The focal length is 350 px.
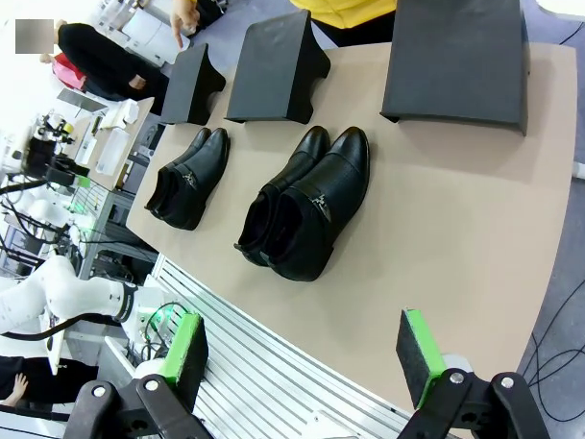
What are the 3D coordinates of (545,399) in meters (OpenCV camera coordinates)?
(0.866, 0.611, 0.852)

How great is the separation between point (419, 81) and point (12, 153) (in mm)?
778

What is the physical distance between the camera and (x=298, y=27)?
0.65 m

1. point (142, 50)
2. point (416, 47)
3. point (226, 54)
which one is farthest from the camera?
point (142, 50)

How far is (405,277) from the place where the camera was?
463 mm

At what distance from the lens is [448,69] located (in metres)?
0.43

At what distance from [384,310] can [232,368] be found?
1.623ft

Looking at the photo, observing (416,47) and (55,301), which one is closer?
(416,47)

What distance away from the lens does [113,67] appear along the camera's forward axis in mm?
1930

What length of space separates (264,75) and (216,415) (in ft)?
2.71

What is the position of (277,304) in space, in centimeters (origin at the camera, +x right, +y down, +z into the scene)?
(-2.7, 14.8, 59.2)

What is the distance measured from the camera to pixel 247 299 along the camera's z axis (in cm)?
64.4

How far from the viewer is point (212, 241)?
77.2 cm

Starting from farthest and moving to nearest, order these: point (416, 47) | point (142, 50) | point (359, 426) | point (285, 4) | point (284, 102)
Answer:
point (142, 50) > point (285, 4) > point (284, 102) > point (359, 426) > point (416, 47)

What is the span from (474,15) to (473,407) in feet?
1.68

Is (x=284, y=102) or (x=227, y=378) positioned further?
(x=227, y=378)

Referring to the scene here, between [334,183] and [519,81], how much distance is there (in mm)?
309

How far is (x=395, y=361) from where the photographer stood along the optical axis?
1.408 ft

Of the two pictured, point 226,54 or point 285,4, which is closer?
point 285,4

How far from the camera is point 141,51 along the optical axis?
366.3 centimetres

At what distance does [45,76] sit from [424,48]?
486.1 cm

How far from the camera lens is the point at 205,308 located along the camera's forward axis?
935mm

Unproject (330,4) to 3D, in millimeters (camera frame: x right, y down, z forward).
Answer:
(97, -543, 760)
